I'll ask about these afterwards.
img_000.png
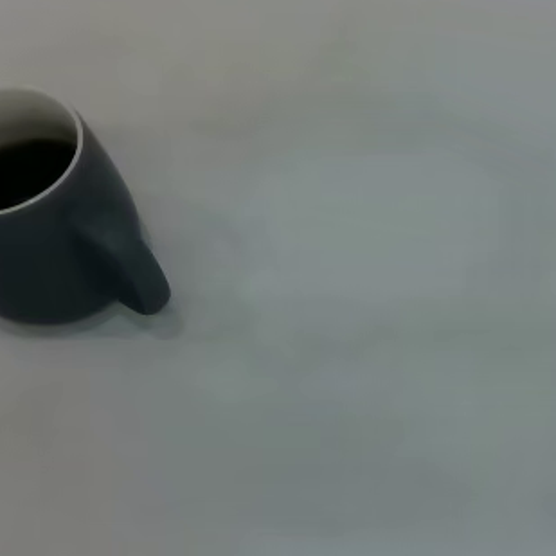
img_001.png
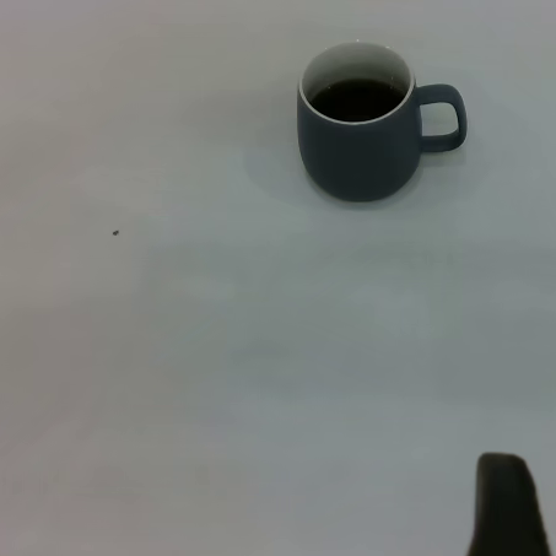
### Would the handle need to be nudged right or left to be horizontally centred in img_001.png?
Left.

